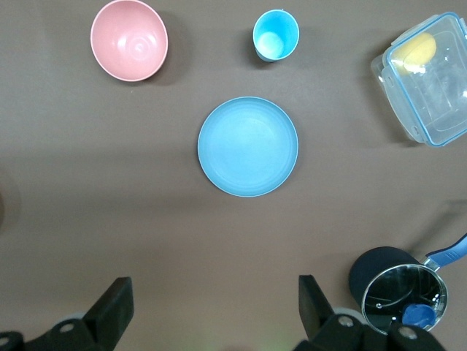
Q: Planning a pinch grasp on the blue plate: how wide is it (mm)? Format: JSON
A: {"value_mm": 203}
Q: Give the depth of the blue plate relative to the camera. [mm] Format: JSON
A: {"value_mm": 581}
